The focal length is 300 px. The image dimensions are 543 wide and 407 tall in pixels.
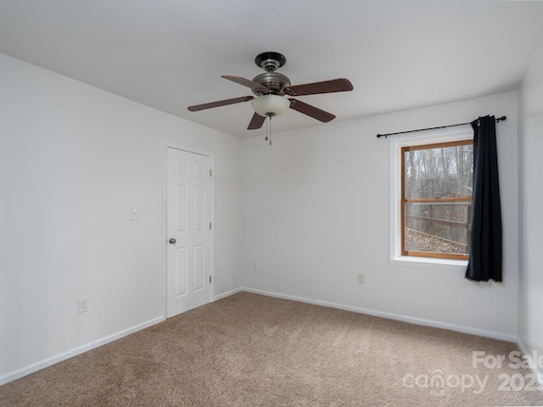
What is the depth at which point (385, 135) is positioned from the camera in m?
3.59

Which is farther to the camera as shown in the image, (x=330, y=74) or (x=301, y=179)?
(x=301, y=179)

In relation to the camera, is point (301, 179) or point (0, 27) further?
point (301, 179)

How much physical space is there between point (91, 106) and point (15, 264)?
5.03 feet

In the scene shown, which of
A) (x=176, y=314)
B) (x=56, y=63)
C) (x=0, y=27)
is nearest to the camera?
(x=0, y=27)

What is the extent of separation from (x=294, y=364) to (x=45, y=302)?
2.16 metres

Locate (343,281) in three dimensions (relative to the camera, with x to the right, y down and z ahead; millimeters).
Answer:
(942, 1024, 3885)

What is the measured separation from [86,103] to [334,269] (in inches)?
133

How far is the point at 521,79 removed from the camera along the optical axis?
2705mm

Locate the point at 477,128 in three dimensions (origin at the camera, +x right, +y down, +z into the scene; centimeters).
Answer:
(210, -76, 305)

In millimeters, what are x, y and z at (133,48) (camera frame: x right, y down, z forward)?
(-1006, -1133, 2140)

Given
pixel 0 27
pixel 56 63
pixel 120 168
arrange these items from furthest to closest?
pixel 120 168
pixel 56 63
pixel 0 27

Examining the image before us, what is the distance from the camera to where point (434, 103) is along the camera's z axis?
3289mm

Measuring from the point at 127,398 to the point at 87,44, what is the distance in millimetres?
2520

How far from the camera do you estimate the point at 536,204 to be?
7.64ft

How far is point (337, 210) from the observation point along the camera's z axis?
3944 millimetres

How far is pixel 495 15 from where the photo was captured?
1.82m

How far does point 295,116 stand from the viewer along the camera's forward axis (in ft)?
12.1

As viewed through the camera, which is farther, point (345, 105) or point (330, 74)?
point (345, 105)

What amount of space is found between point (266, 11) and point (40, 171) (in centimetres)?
220

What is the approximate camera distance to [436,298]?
3313 millimetres

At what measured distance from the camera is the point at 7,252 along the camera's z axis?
2.23 m

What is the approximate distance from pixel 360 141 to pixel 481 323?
238cm
